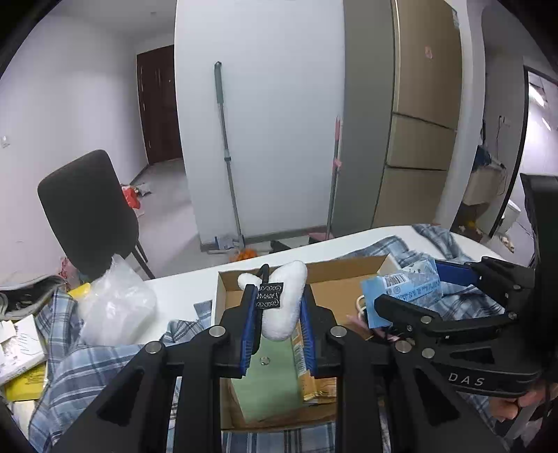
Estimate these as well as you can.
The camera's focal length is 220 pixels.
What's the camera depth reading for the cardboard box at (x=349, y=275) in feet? I'd say 1.0 ft.
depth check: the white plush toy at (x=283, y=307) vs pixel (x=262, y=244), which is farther Pixel (x=262, y=244) is more distant.
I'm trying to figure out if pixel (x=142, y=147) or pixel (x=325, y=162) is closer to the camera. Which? Pixel (x=325, y=162) is closer to the camera.
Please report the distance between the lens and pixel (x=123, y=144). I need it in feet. 7.4 ft, roughly.
